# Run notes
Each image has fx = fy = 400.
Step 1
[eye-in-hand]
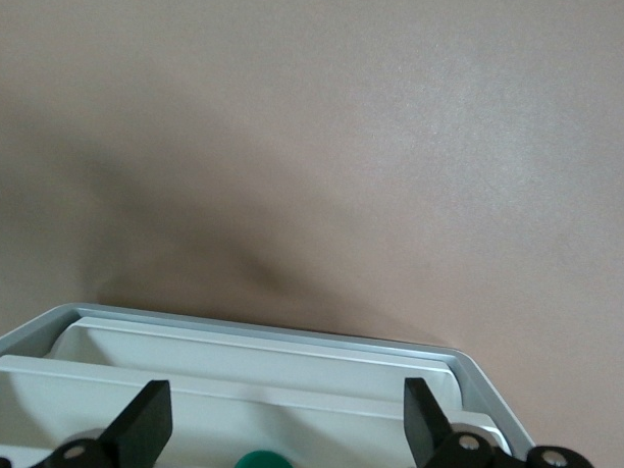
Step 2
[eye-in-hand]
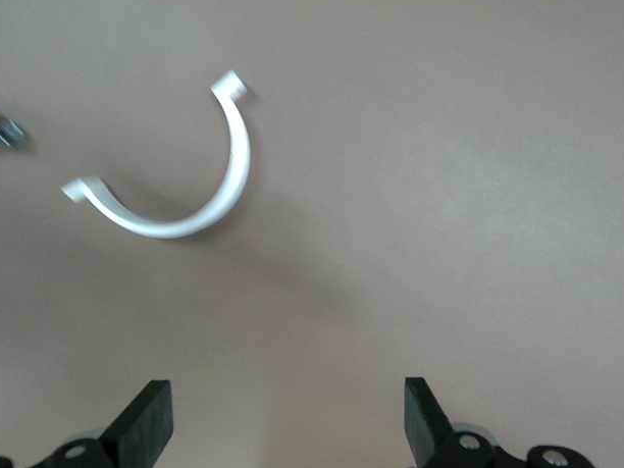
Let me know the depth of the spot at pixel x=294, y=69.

about 36.0 centimetres

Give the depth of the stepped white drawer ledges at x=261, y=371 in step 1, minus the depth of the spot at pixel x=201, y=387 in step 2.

-15.4 centimetres

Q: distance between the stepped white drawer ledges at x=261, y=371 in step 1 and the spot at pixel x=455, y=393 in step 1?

about 12.2 centimetres

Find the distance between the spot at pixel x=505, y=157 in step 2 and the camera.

about 35.8 centimetres

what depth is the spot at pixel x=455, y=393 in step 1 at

about 23.8 centimetres

